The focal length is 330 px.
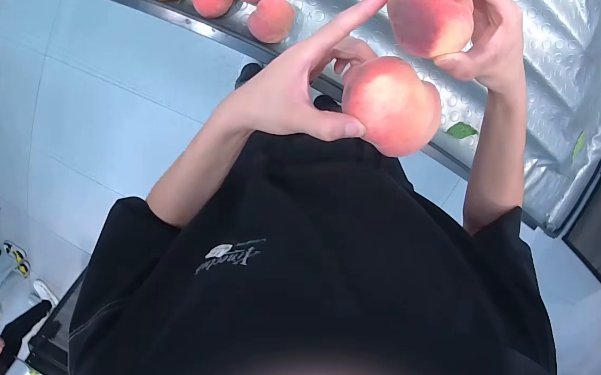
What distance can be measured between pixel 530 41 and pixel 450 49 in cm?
46.6

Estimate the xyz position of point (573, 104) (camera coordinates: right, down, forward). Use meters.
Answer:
(0.616, -0.171, 0.524)

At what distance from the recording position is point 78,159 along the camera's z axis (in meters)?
1.683

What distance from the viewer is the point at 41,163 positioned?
5.623 ft

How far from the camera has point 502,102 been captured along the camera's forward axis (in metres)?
0.275

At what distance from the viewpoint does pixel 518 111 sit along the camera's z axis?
0.904 ft

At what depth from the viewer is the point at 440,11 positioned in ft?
0.579

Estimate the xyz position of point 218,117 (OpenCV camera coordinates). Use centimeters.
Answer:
(-7.7, -6.6, 30.0)

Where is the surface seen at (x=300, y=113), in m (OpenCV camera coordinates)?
(0.001, -0.059, 0.257)

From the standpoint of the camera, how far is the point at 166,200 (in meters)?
0.359

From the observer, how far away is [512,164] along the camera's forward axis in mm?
327

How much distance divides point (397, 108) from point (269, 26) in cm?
34.4

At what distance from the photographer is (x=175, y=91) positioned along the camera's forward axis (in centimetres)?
145.0

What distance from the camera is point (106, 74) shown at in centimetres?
145.0
